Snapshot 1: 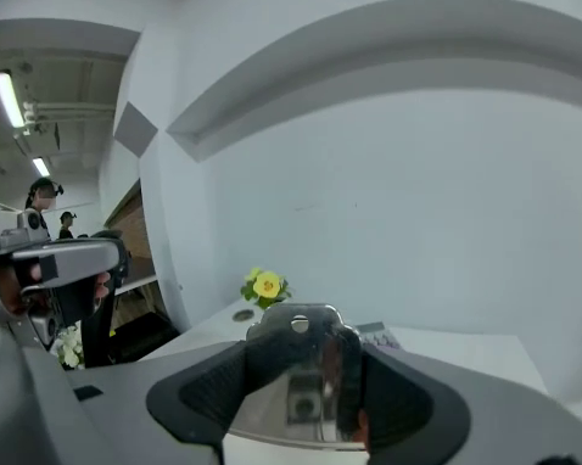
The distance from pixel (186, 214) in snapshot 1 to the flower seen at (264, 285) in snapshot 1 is 64.2 centimeters.
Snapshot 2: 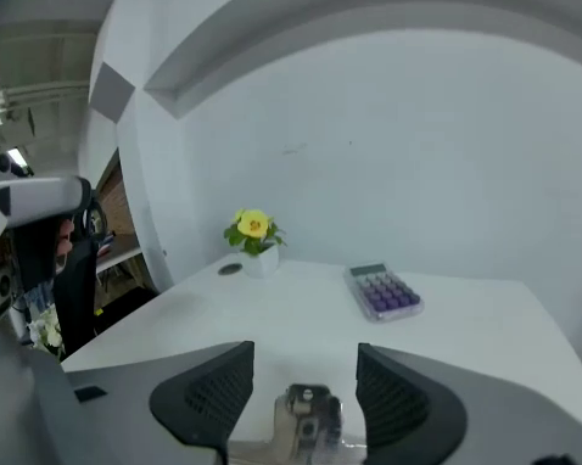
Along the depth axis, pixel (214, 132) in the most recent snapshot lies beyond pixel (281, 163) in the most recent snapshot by 9.6 centimeters.
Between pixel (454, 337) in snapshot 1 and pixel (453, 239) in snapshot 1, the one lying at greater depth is pixel (453, 239) in snapshot 1.
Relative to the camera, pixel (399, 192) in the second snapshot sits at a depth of 41.4 centimeters.
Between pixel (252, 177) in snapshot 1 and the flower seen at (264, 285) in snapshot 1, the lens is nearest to the flower seen at (264, 285) in snapshot 1.
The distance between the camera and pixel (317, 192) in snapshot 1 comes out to 55.2 centimeters.
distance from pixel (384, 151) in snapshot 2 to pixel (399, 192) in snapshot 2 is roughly 10.9 centimeters
